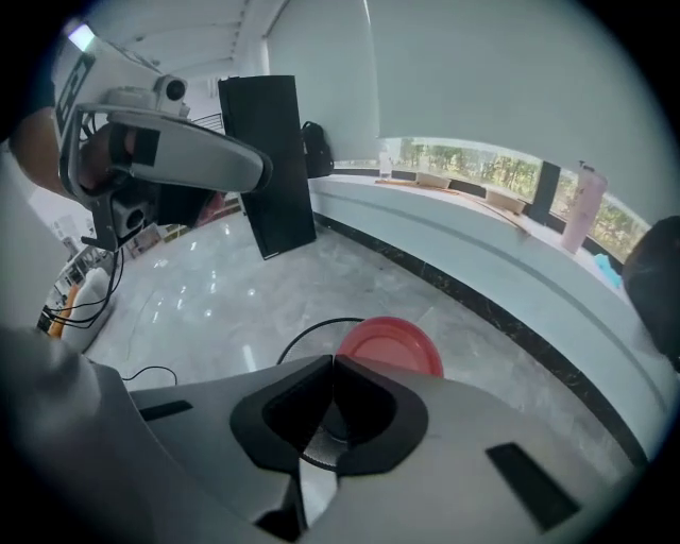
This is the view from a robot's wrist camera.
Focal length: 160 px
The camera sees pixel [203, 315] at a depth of 26.1 inches.
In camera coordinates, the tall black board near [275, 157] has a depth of 30.5 inches.
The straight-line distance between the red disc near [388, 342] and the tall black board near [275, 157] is 42.0 inches.
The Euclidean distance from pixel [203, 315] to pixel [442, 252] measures 44.9 inches.
